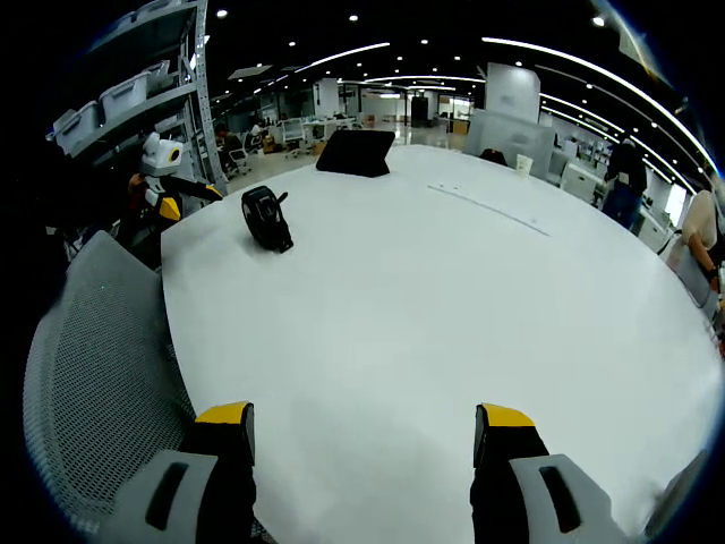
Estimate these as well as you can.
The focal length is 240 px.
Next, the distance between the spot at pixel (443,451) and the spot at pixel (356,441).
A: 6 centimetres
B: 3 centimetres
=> A: 6 centimetres
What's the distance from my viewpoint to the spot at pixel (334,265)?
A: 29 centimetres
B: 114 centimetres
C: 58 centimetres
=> A: 29 centimetres
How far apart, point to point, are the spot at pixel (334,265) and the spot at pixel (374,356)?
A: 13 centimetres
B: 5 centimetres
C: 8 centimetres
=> A: 13 centimetres
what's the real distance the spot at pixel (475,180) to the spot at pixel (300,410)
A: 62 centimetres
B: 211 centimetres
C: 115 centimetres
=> A: 62 centimetres
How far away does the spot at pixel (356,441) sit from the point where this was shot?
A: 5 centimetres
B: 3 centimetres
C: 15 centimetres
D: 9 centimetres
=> C: 15 centimetres
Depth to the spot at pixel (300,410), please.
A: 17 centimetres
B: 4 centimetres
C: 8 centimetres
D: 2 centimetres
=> A: 17 centimetres
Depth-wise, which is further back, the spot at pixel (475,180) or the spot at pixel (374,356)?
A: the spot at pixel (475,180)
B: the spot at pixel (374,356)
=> A: the spot at pixel (475,180)
